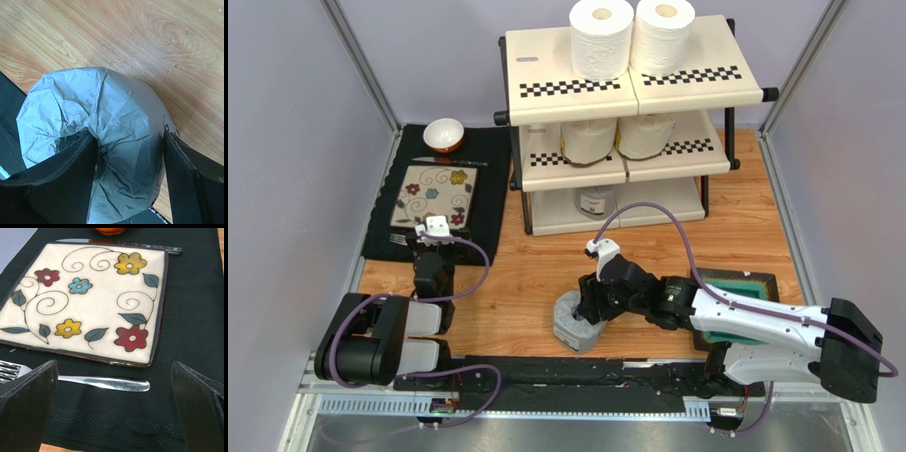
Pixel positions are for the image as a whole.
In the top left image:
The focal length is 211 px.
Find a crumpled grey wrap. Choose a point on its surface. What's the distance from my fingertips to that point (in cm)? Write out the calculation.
Where the fingertips would meet: at (129, 136), depth: about 14.9 cm
Crumpled grey wrap: at (85, 103), depth: about 12.8 cm
Forward = object depth - fingertip depth = 12.8 - 14.9 = -2.1 cm
Right of the fingertips: about -2.6 cm
Down from the fingertips: about -2.2 cm
Total distance = sqrt(forward^2 + right^2 + down^2) = sqrt((-2.1)^2 + (-2.6)^2 + (-2.2)^2) = 4.0 cm
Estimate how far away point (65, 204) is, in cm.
8.2
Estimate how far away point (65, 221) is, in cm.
8.3
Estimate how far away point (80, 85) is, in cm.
13.2
